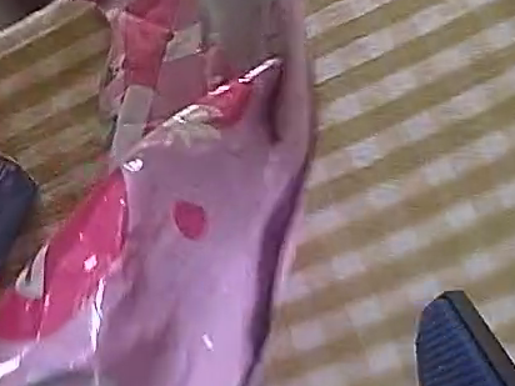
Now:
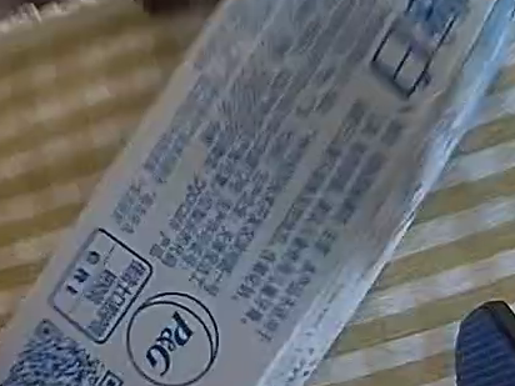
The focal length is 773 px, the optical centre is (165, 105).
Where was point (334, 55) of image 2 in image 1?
out of view
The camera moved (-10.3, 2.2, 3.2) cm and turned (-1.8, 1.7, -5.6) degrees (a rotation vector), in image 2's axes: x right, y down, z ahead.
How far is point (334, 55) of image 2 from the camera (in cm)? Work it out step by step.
In image 1: out of view, so can't triangulate
Depth ≈ 10.3 cm
